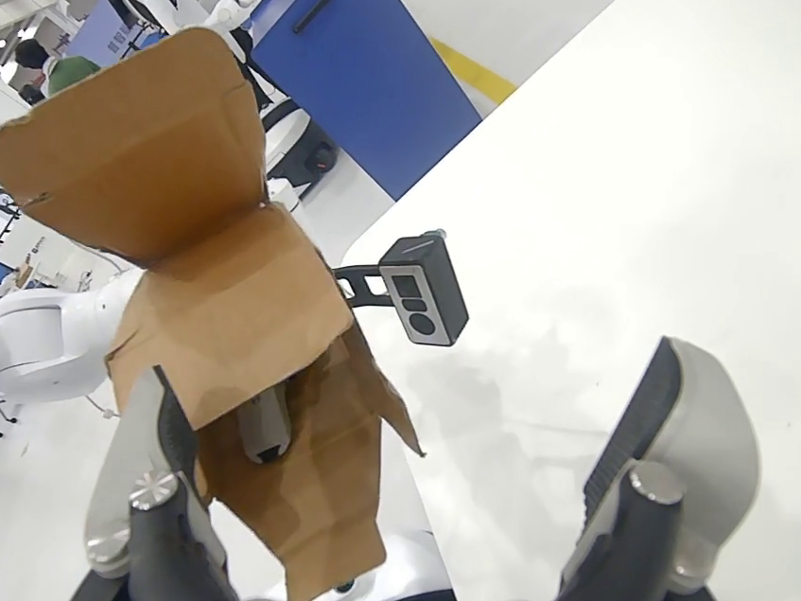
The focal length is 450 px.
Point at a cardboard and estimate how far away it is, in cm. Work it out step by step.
Position in the image: (145, 161)
Endpoints: (91, 77), (363, 573)
Apparent span = sqrt((363 - 91)^2 + (573 - 77)^2) = 566 px
True span ≈ 18.7 cm
Distance from the camera = focal length * true span / apparent span = 450 * 18.7 / 566 = 14.9 cm
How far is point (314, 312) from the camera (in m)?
0.149
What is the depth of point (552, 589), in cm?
33.7
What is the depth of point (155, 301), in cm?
17.0
